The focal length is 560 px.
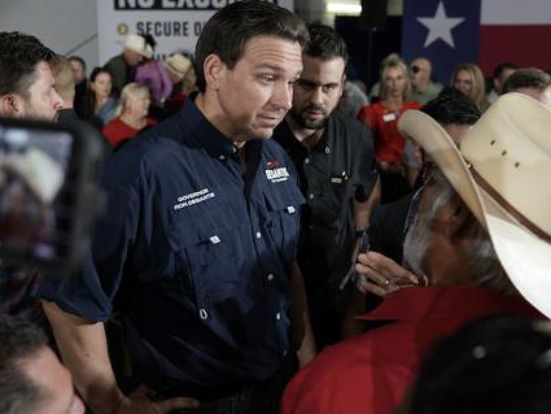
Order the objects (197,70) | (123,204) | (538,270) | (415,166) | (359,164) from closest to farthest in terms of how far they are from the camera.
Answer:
(538,270) < (123,204) < (197,70) < (359,164) < (415,166)

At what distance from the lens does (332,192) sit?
2544 millimetres

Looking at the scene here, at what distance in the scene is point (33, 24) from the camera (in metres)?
10.8

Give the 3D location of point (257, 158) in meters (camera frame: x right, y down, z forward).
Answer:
(-0.05, -0.14, 1.69)

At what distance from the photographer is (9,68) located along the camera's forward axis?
165 centimetres

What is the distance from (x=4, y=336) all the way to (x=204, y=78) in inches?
36.2

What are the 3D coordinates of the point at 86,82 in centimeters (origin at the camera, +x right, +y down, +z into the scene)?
(-221, -145, 657)

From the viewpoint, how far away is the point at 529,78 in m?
2.87

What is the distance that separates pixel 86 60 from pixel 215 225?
11.4m

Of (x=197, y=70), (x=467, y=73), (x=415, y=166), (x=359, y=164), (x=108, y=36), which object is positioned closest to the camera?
(x=197, y=70)

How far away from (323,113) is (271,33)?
1.00 meters

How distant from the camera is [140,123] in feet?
13.4

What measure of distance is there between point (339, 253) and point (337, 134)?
22.6 inches

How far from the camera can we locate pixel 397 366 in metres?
0.91

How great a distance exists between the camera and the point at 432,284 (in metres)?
1.08

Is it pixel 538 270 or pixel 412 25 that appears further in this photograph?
pixel 412 25

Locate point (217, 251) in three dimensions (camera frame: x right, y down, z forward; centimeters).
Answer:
(-15, 11, 148)

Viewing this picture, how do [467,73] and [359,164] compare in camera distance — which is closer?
[359,164]

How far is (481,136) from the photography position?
1184 mm

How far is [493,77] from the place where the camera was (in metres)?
5.67

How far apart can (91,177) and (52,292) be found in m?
0.91

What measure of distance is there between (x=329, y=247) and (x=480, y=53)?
15.2ft

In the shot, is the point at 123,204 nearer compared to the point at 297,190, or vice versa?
the point at 123,204
